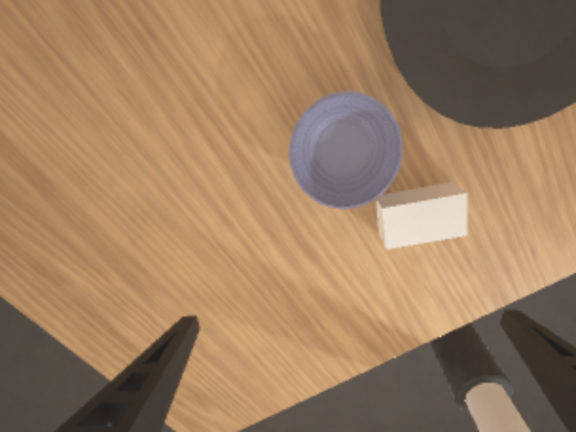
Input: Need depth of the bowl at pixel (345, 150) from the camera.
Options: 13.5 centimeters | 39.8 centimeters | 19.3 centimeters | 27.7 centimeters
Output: 39.8 centimeters
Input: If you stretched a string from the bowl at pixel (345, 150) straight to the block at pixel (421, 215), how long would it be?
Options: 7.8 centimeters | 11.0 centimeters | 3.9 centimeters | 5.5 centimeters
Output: 11.0 centimeters
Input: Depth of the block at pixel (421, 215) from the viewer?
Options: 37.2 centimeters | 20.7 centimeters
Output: 37.2 centimeters
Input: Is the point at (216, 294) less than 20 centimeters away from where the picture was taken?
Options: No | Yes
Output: No
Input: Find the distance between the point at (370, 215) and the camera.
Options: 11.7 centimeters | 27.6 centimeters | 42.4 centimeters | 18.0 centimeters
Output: 42.4 centimeters
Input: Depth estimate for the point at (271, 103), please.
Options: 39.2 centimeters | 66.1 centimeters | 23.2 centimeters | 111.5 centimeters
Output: 39.2 centimeters
